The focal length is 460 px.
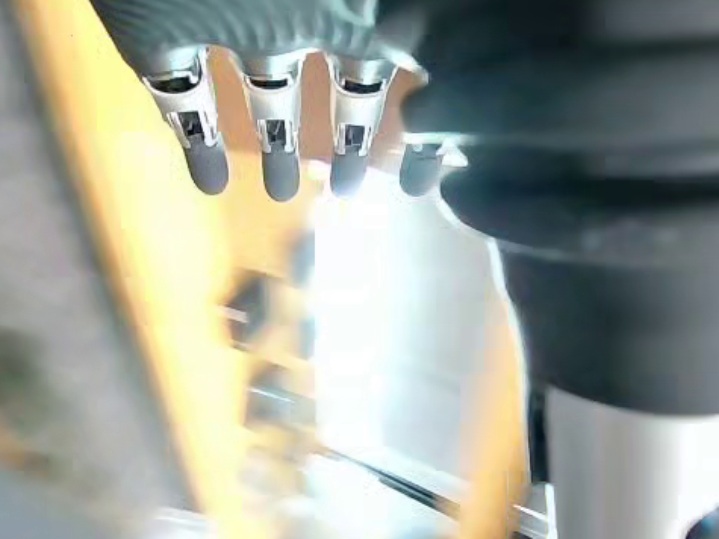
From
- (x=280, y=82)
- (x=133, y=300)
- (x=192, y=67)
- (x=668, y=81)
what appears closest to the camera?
(x=668, y=81)

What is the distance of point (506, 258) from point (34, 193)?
778 millimetres

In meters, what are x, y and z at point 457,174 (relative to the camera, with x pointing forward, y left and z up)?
(0.071, -0.015, 0.014)

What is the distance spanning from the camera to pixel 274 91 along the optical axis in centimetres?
14.9

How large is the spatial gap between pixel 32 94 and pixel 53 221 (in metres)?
0.189

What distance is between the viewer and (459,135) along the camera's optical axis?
0.064 meters

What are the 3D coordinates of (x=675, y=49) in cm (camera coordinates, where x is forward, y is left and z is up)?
(4.6, -3.0, 2.1)

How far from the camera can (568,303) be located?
0.060 metres

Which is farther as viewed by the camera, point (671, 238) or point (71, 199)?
point (71, 199)

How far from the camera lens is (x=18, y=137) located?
1.992 feet

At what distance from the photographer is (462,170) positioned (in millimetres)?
71

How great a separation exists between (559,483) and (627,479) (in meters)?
0.011

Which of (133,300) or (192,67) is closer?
(192,67)

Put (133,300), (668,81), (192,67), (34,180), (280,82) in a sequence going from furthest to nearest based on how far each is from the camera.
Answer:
(133,300) → (34,180) → (280,82) → (192,67) → (668,81)

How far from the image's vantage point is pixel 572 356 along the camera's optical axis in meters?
0.063

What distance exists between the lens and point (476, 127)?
0.060 m

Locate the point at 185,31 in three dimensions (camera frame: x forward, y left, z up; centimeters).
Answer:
(8.0, 3.1, 4.3)

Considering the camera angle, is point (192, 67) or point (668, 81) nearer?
point (668, 81)

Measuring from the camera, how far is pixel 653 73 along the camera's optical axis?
0.047 m

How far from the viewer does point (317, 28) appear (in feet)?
0.245

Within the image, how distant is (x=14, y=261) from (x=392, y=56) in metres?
0.782

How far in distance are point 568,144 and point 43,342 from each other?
883mm

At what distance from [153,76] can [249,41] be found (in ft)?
0.137
